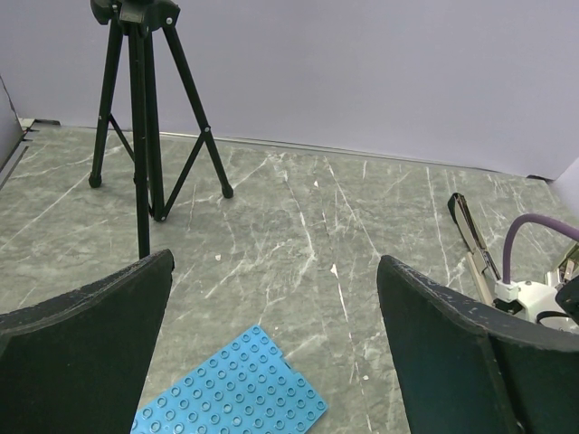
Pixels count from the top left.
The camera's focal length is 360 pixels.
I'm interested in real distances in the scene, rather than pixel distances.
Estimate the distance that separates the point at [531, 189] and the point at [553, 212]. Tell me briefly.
Around 2.9 inches.
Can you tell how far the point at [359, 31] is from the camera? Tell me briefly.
Depth: 23.5 inches.
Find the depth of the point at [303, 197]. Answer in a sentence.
The point at [303, 197] sits about 25.3 inches away.
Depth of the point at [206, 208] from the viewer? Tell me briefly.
22.9 inches from the camera.
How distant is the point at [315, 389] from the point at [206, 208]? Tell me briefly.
12.6 inches or so.
